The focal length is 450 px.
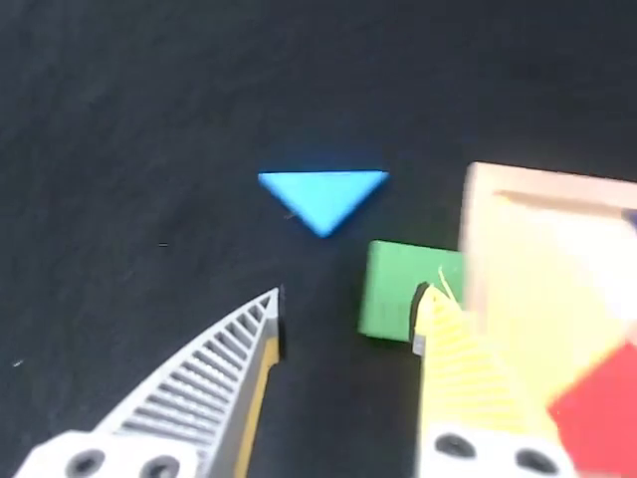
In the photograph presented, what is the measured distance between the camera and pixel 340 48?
0.644 feet

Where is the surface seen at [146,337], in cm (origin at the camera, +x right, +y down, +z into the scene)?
(-6.2, 4.0, 17.6)

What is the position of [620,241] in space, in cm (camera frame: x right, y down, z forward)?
(12.1, 0.3, 17.6)

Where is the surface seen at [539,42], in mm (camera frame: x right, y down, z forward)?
(99, -82, 195)

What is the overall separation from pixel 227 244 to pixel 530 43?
0.507ft

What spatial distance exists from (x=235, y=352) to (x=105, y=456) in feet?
0.127

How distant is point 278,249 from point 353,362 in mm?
53

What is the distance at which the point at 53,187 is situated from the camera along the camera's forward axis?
18.6cm

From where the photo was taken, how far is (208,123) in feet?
0.625

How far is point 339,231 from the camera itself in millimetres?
182

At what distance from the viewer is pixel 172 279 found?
18.0 cm

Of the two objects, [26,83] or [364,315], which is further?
[26,83]

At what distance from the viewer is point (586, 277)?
0.173 meters

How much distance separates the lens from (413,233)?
0.182 meters

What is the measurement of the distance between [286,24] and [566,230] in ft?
0.472

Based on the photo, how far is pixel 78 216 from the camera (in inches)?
7.25

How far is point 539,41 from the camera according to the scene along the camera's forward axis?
0.638 feet

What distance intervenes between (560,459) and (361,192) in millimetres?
120

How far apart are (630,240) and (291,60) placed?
15.4 centimetres

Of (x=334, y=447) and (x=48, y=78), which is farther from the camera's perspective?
(x=48, y=78)
